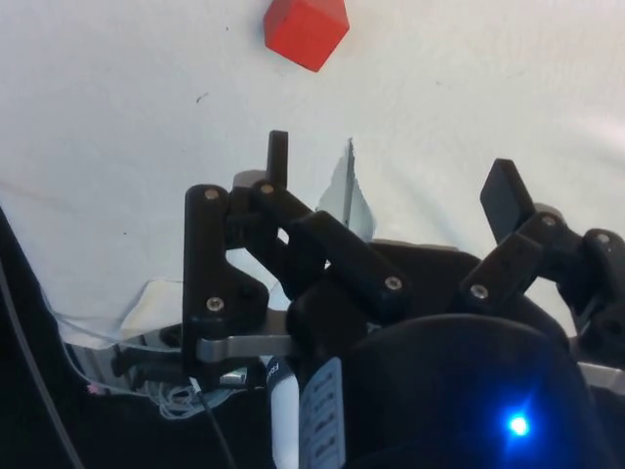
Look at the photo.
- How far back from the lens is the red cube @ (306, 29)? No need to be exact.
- ~46 centimeters
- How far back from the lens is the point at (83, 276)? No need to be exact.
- ~74 centimeters
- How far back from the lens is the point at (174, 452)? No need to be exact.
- ~112 centimeters
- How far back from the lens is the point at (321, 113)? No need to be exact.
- ~58 centimeters
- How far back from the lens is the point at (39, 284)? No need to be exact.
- ~77 centimeters
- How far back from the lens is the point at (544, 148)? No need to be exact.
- ~64 centimeters
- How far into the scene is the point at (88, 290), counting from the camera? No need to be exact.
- ~76 centimeters
